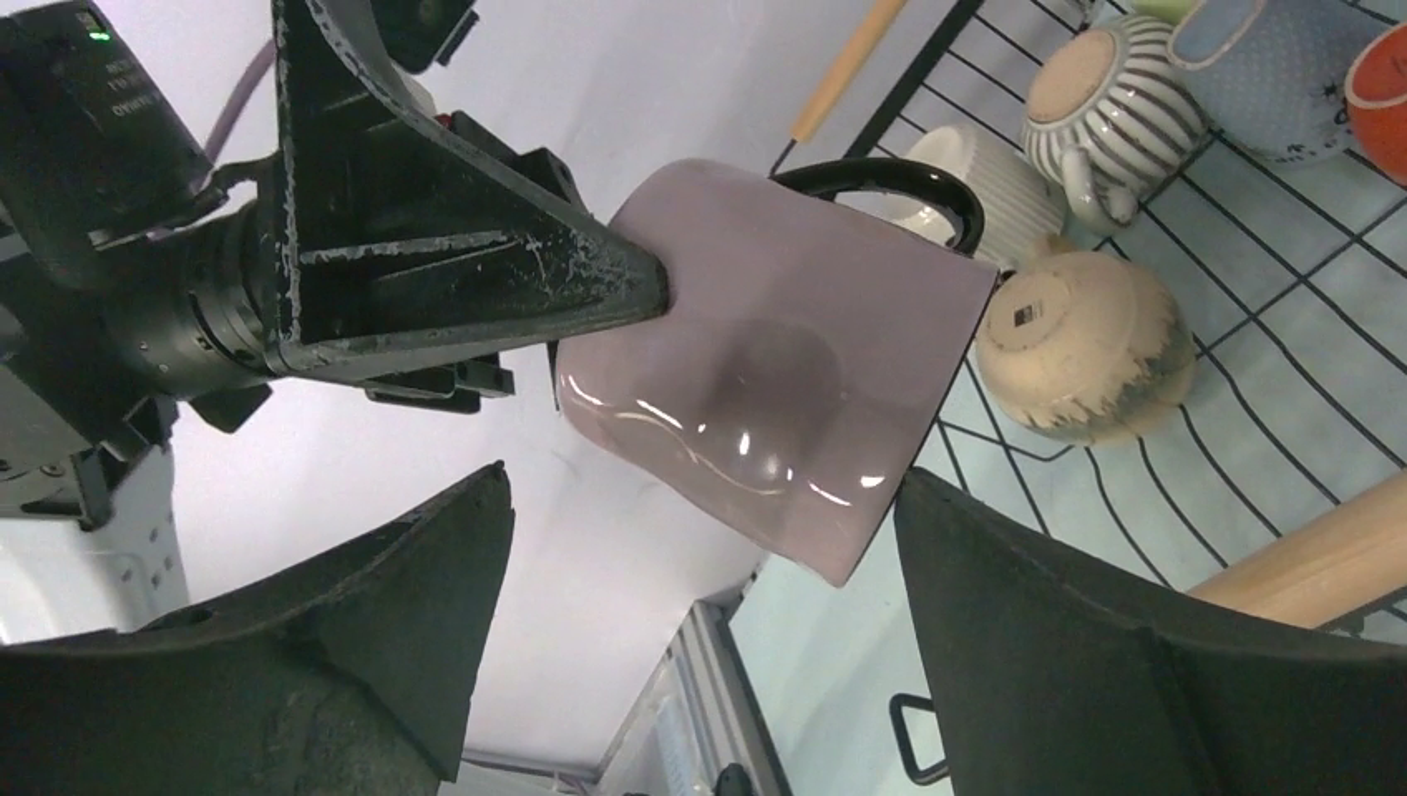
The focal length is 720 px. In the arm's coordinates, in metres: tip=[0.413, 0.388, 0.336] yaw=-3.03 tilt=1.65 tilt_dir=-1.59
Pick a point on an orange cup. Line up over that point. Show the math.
Orange cup: at (1374, 82)
Where the gripper would land: (738, 493)
Offset right in the image ≈ 0.155 m
Offset up in the image ≈ 0.208 m
Image right, in the arm's axes = (cos(yaw), sin(yaw)) = (cos(-3.03), sin(-3.03)) = (-0.994, -0.111)
Image up, in the arm's axes = (-sin(yaw), cos(yaw)) = (0.111, -0.994)
Move = offset right × image right + offset up × image up = 0.155 × (-0.994, -0.111) + 0.208 × (0.111, -0.994) = (-0.131, -0.224) m
Target = tip + move = (0.413, 0.388) + (-0.131, -0.224) = (0.282, 0.164) m
Distance to move = √((-0.131)² + (-0.224)²) = 0.259 m
Lined up already (within 0.02 m)? 0.259 ≥ 0.02, so no
